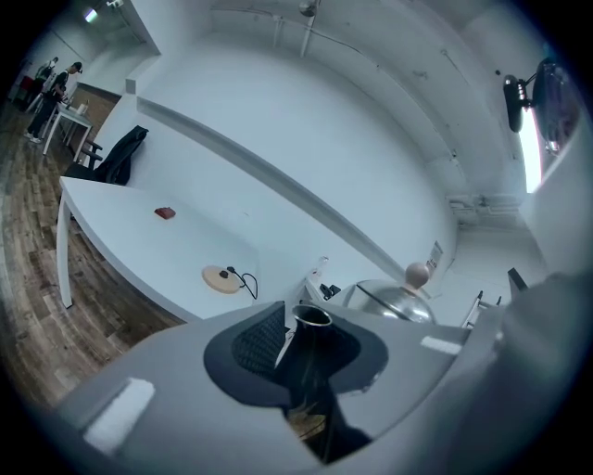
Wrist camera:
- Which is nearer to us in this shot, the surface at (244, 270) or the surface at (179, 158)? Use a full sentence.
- Of the surface at (244, 270) and the surface at (179, 158), nearest the camera position is the surface at (244, 270).
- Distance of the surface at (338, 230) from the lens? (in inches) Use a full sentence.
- The surface at (338, 230) appears at a camera distance of 57.1 in.
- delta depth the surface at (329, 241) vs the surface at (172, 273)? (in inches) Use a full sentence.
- Subtracting the depth of the surface at (172, 273) from that of the surface at (329, 241) gives 43.2 in.
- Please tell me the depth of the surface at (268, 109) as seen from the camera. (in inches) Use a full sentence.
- In this image, the depth of the surface at (268, 109) is roughly 41.4 in.
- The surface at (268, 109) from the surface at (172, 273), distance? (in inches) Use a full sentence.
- The distance of the surface at (268, 109) from the surface at (172, 273) is about 59.5 in.
